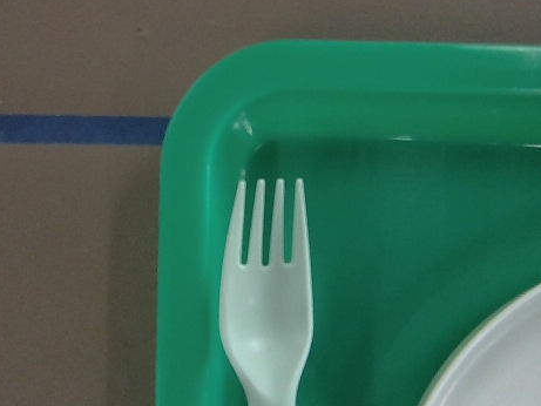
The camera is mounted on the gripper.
**Question:** What is the distance between the camera and the pale plastic fork at x=268, y=306? In millimeters, please. If it isn't there, say 'n/a'.
**Answer:** 153 millimetres

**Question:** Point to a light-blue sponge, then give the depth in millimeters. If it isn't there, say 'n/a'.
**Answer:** n/a

